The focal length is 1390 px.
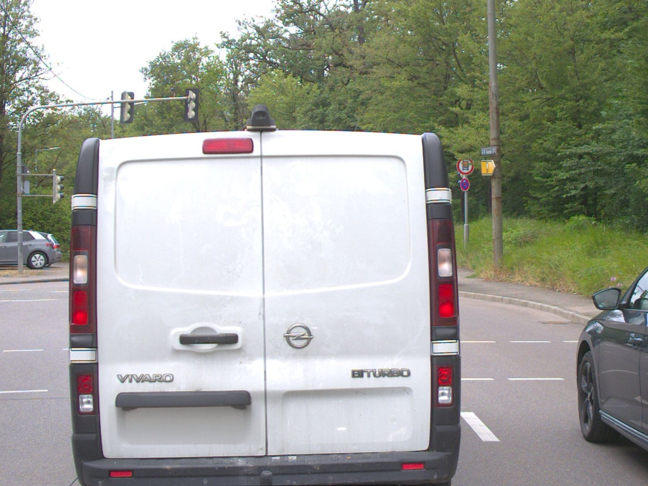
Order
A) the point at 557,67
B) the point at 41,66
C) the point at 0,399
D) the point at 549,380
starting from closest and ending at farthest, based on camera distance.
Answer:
1. the point at 0,399
2. the point at 549,380
3. the point at 557,67
4. the point at 41,66

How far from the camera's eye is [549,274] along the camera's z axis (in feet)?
93.3

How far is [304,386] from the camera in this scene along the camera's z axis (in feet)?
19.9

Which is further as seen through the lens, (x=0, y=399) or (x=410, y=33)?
(x=410, y=33)

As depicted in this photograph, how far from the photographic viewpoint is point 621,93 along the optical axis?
38.9 metres

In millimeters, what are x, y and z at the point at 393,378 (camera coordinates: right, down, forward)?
(305, 594, 6118)

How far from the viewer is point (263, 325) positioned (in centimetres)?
607

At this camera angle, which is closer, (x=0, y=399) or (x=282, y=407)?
(x=282, y=407)

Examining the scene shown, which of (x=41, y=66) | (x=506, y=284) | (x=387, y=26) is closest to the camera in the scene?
(x=506, y=284)

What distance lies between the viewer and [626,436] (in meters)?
9.18

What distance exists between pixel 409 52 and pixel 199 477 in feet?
204

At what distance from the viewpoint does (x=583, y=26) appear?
3894cm

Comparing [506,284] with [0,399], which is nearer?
[0,399]

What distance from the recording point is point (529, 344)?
56.7 ft

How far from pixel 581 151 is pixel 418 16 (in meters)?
27.9

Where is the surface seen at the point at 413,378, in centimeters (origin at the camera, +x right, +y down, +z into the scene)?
(40, 60, 613)

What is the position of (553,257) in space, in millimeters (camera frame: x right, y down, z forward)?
(4702, 295, 28490)

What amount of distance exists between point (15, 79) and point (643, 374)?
57118mm

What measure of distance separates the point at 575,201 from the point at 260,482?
1350 inches

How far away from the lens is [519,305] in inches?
981

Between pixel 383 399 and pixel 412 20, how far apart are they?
64.2m

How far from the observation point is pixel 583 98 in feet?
128

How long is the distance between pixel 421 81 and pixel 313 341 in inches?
2316
